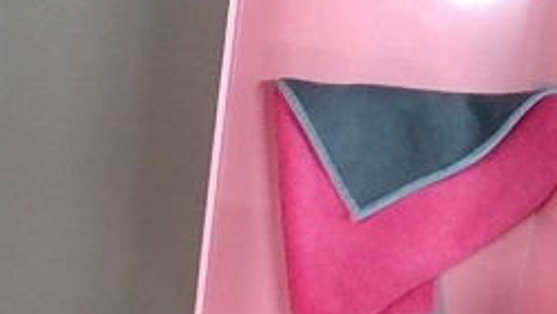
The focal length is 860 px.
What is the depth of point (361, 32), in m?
0.560
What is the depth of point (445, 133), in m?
0.555
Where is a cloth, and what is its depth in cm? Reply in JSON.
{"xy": [405, 217], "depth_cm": 57.3}
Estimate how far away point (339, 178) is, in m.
0.565
